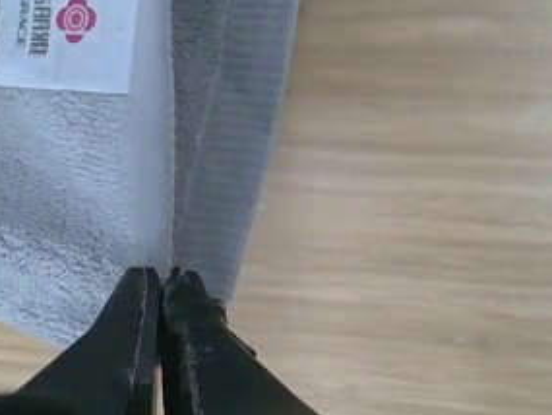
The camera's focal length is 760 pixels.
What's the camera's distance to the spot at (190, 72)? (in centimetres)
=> 18.9 cm
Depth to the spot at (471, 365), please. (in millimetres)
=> 220 mm
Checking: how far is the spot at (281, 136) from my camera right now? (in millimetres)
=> 199 mm
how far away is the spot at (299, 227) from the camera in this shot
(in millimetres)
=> 209 mm
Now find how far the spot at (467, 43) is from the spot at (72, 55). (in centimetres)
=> 9.4 cm
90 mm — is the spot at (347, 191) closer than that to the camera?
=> No
